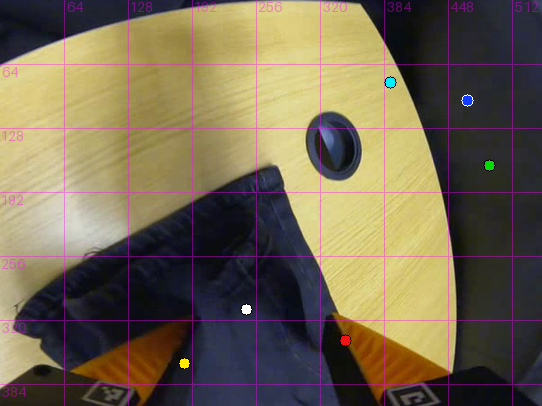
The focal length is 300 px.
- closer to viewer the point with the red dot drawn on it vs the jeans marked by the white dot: point with the red dot drawn on it
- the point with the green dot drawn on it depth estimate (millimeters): 274
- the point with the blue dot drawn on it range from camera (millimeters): 259
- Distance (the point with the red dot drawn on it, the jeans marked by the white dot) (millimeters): 77
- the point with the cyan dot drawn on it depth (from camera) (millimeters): 268
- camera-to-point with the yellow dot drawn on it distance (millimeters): 107
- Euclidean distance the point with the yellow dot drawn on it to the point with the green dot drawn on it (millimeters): 366
